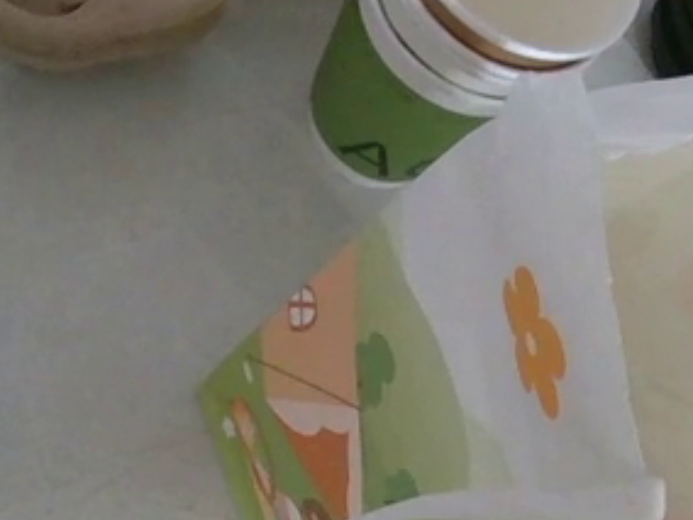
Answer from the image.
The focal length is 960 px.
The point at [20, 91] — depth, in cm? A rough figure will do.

39 cm

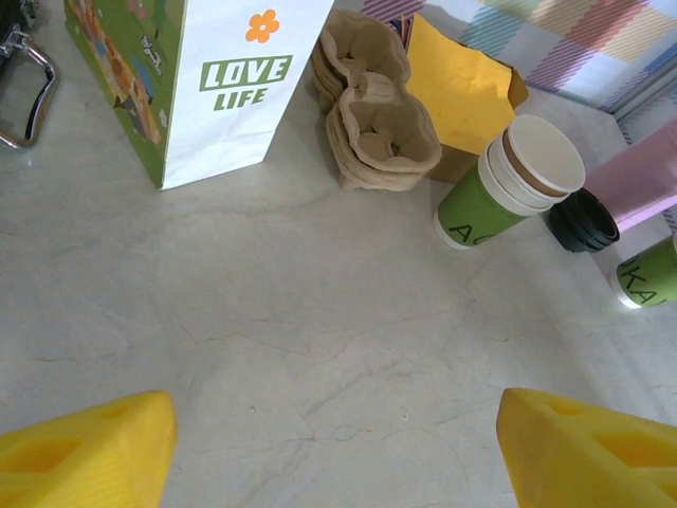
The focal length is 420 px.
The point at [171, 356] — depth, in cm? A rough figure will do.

31 cm

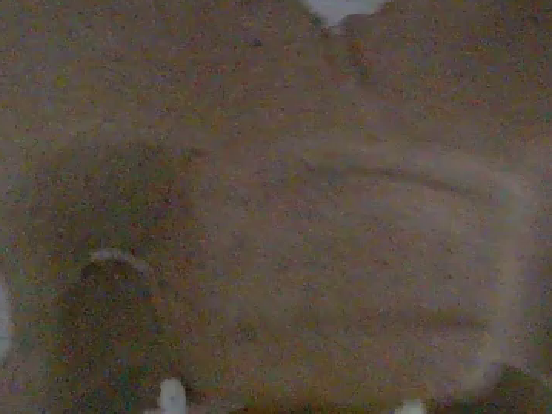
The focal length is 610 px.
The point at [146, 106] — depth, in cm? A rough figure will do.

9 cm

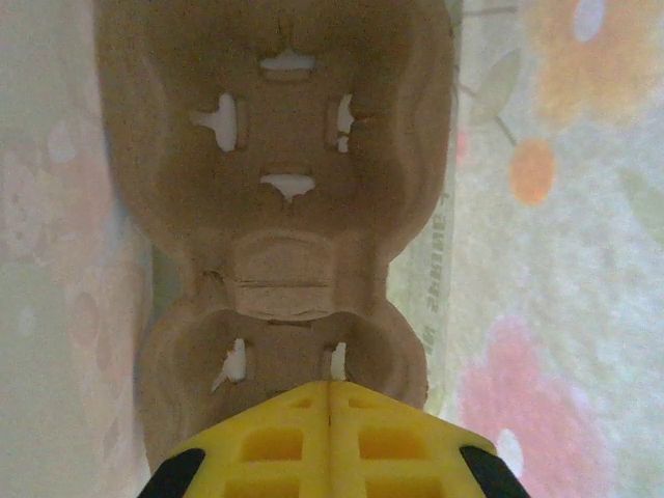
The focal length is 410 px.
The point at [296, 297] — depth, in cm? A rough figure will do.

14 cm

